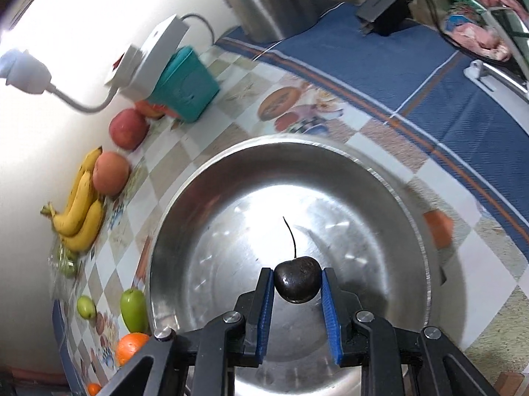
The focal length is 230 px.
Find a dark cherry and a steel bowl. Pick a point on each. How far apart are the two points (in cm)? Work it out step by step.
Dark cherry: pixel (296, 278), depth ≈ 11.7 cm
Steel bowl: pixel (350, 216), depth ≈ 16.4 cm
Offset in the image plane ≈ 5.2 cm
Depth offset = 16.4 - 11.7 = 4.7 cm
Total distance = sqrt(offset in the image plane^2 + depth offset^2) = sqrt(5.2^2 + 4.7^2) = 7.0 cm
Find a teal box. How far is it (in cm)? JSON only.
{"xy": [185, 86], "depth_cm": 22.3}
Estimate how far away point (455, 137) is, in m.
0.15
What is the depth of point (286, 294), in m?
0.12
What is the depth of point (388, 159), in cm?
16.5
